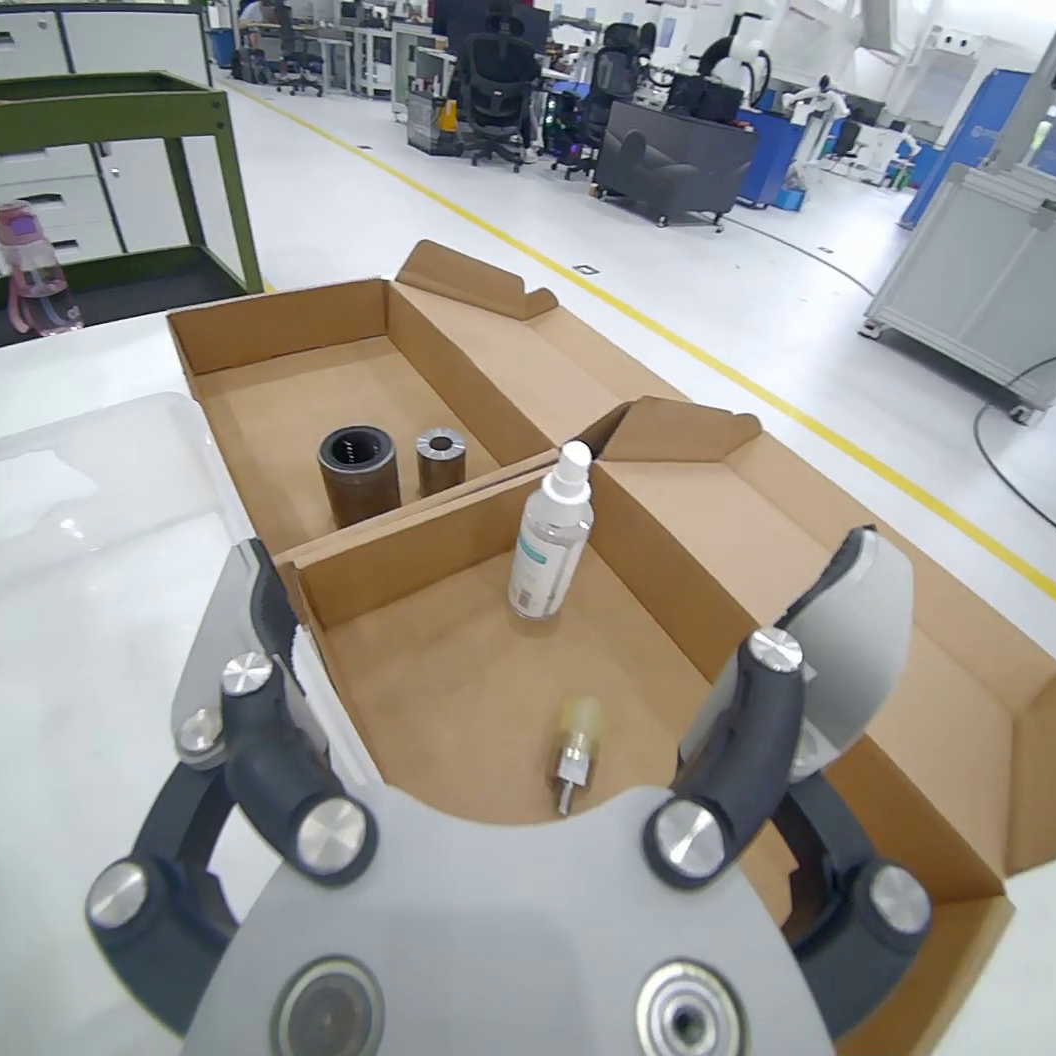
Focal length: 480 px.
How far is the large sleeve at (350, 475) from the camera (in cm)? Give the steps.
Real span ≈ 5.0 cm
Opposite edges: (324, 483), (396, 463)
Apparent span = √((396 - 324)² + (483 - 463)²) = 75 px
Depth = focal length · real span / apparent span = 480 · 5.0 / 75 = 32.0 cm
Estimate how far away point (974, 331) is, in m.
2.138
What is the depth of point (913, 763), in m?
0.238
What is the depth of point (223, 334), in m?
0.459
